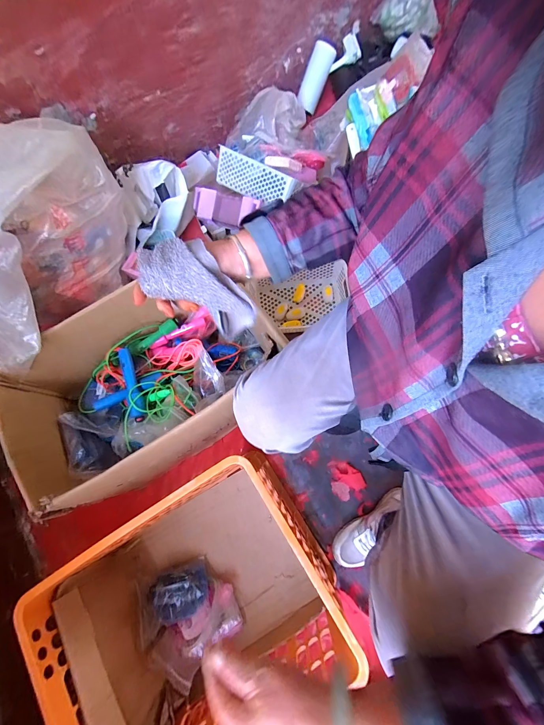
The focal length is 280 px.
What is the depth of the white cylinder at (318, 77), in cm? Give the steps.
Edge pixels: (328, 42), (304, 109)
Physical size ~ 25.5 cm
Size in pixels = sqrt((328 - 304)**2 + (109 - 42)**2) = 71 px
Distance = focal length * physical size / size in pixels = 280 * 25.5 / 71 = 100.6 cm
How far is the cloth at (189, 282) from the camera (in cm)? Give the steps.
Edge pixels: (156, 245), (234, 339)
Physical size ~ 16.9 cm
Size in pixels = sqrt((234 - 156)**2 + (339 - 245)**2) = 122 px
Distance = focal length * physical size / size in pixels = 280 * 16.9 / 122 = 38.8 cm
